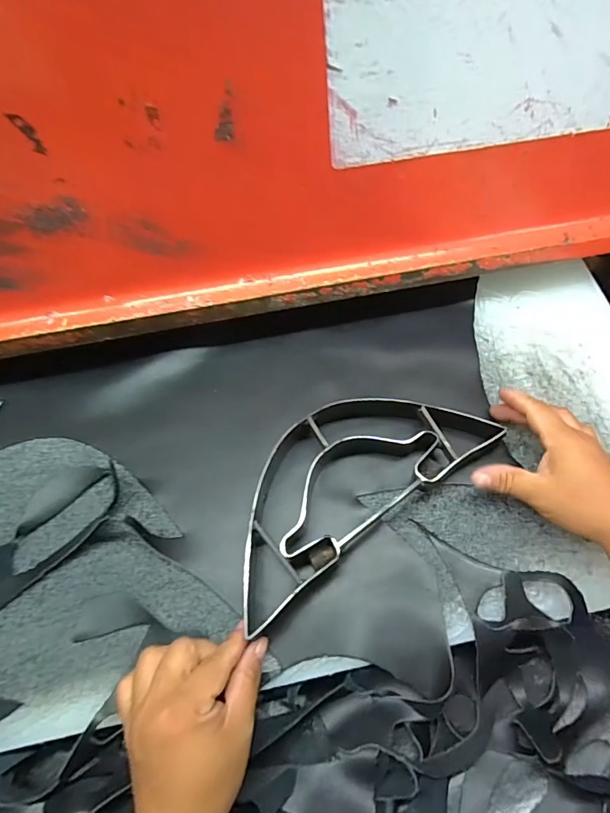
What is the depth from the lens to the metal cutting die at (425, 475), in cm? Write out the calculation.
Edges: (245, 637), (504, 428)
Actual size across the line of sight ≈ 29.0 cm
Size in pixels = √((504 - 245)² + (637 - 428)²) = 333 px
Focal length ≈ 460 px
Depth = focal length × actual size / size in pixels = 460 × 29.0 / 333 = 40.1 cm
